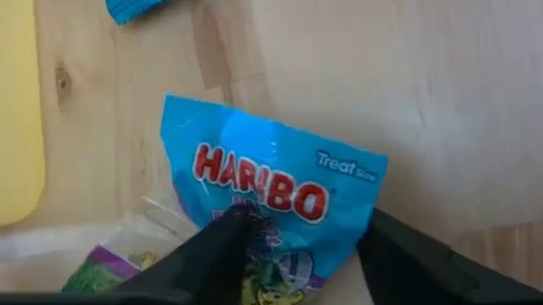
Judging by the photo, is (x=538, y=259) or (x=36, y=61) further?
(x=36, y=61)

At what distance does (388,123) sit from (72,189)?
117mm

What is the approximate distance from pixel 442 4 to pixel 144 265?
0.413 feet

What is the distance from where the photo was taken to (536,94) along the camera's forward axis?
94 millimetres

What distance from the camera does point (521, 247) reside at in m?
0.09

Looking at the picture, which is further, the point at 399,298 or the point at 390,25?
the point at 390,25

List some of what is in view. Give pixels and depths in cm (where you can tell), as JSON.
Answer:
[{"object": "green-yellow wrapper", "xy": [115, 263]}, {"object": "blue Haribo packet", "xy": [274, 182], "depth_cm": 9.1}]

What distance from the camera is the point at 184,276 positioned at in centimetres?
6.3

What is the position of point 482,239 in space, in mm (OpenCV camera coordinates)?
(59, 24, 95)

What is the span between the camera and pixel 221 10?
0.394ft

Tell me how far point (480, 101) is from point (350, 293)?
0.07 metres

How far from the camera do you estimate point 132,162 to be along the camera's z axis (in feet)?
0.41

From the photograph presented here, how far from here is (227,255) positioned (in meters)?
0.08

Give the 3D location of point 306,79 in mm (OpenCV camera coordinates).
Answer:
(11, -23, 111)

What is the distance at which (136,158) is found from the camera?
125mm

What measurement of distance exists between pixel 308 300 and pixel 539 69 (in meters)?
0.09

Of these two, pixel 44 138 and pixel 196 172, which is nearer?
pixel 196 172

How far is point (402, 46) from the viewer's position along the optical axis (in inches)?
4.11
